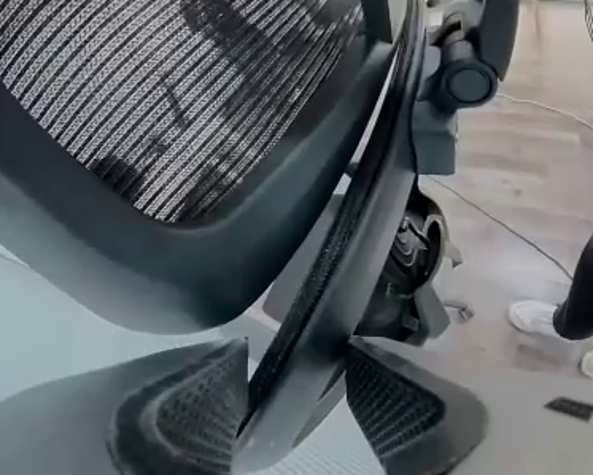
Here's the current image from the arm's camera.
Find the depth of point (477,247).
approximately 871 millimeters
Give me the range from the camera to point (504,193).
approximately 866 millimeters
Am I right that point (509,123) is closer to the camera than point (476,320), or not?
nope
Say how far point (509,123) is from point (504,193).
approximately 454 millimeters
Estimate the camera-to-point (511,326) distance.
approximately 690 millimeters
